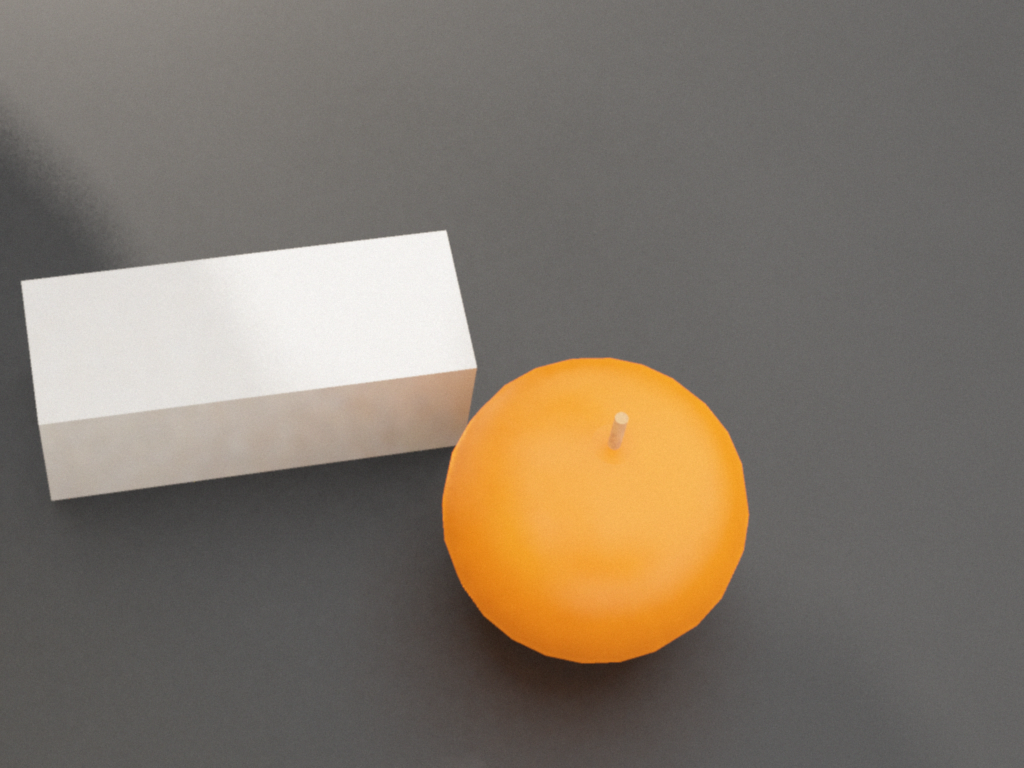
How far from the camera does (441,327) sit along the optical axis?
0.47 m

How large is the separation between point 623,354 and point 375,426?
0.06 meters

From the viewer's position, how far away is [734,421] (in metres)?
0.50

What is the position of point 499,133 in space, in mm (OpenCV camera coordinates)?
(-3, -58, 531)

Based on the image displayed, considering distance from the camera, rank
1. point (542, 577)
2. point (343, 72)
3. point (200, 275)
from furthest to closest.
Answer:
1. point (343, 72)
2. point (200, 275)
3. point (542, 577)

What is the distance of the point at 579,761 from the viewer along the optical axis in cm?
45.8

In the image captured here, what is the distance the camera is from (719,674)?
47.1 centimetres

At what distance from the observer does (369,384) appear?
459mm

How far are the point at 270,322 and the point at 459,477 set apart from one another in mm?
53

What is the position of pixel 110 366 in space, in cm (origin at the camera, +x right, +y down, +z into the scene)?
(-7.9, -0.3, 45.4)

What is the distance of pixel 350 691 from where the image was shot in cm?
46.1

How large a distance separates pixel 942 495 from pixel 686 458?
0.285ft

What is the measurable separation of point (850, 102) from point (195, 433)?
183mm

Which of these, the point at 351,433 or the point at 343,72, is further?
the point at 343,72

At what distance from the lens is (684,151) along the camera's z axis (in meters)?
0.53

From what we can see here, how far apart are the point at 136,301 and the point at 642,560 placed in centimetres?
11.6

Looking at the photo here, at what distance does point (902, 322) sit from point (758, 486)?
0.06 meters

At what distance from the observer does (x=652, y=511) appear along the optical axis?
1.404 feet

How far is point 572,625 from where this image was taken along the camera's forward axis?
43.4cm

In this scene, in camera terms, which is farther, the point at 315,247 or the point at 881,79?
the point at 881,79

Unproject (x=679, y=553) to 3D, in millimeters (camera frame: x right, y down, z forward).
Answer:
(31, 32, 431)

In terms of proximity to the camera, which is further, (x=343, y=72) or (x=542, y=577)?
(x=343, y=72)

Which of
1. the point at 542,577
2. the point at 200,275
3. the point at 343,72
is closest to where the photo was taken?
the point at 542,577
